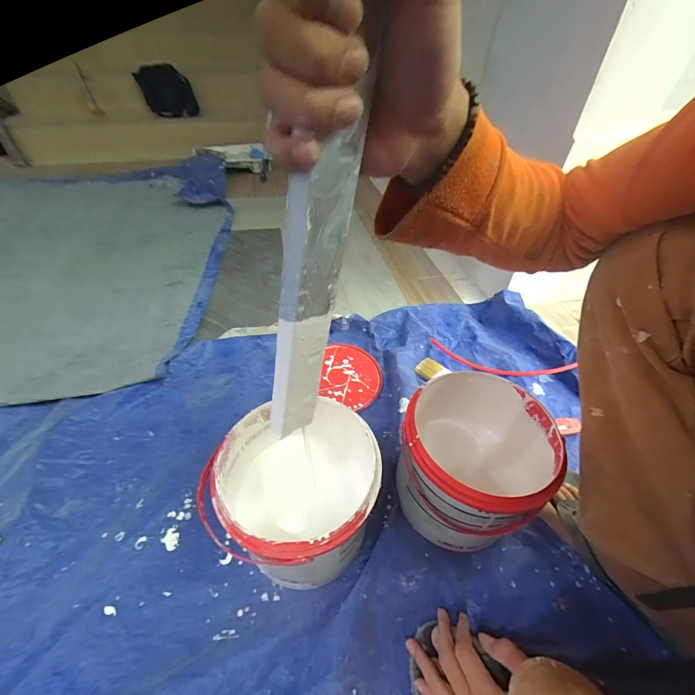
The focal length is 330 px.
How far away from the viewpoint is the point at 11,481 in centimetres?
49.5

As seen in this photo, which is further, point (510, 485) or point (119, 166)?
point (119, 166)

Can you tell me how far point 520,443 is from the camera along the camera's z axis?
479mm

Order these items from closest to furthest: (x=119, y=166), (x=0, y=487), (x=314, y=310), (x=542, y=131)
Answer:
(x=314, y=310)
(x=0, y=487)
(x=542, y=131)
(x=119, y=166)

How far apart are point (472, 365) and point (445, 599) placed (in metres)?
0.43

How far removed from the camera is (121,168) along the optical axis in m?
1.81

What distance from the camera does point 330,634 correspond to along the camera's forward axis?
1.247 feet

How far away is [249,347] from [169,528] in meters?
0.39

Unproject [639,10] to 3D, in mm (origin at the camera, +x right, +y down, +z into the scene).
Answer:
(420, -485, 473)

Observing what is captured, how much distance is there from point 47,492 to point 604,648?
0.78 m

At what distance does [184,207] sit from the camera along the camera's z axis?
1.35 meters

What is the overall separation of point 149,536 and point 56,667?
0.479ft

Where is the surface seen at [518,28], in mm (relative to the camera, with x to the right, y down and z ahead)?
(236, -440, 455)

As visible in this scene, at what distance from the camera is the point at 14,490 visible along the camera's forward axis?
486 mm

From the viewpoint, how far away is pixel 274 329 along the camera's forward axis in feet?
2.51

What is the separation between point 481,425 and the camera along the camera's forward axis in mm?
514

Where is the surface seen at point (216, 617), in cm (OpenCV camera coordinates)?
(-16.4, 33.9, 41.2)

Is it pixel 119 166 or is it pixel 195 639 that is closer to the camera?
pixel 195 639

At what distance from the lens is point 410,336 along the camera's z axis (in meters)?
0.75

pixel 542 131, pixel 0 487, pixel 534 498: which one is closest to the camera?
pixel 534 498

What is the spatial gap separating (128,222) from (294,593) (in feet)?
4.44

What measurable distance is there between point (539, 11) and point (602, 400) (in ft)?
1.73
